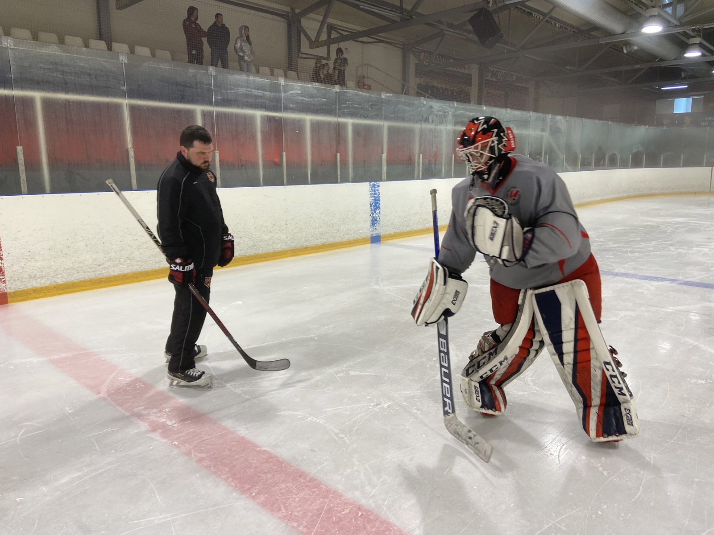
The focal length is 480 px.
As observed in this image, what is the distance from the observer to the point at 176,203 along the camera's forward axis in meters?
2.12

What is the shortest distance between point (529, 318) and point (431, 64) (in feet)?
38.4

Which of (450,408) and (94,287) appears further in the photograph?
(94,287)

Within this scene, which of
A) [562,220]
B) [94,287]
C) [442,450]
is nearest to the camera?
[562,220]

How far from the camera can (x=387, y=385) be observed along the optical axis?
2.34 meters

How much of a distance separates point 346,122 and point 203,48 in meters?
2.42

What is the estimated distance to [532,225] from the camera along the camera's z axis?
1566 mm

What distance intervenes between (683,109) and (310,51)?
13.7 m

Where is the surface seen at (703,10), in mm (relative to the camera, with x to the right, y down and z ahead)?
(5926, -4394, 8250)

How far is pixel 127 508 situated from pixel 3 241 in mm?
3291

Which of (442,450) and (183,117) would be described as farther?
(183,117)

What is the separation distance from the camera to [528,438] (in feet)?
6.15

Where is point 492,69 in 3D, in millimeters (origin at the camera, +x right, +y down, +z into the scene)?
(3885, -5672, 13812)

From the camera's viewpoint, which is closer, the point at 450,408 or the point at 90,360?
the point at 450,408

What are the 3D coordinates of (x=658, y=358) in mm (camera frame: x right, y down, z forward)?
(1638, 495, 2621)

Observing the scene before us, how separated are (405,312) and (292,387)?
138 centimetres

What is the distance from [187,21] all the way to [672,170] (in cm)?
1390

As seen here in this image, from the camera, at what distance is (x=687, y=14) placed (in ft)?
29.2

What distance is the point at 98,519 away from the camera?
145cm

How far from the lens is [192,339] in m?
2.34

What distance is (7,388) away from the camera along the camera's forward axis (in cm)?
235

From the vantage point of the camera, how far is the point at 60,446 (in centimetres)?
185

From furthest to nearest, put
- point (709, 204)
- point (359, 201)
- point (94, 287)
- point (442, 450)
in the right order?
1. point (709, 204)
2. point (359, 201)
3. point (94, 287)
4. point (442, 450)
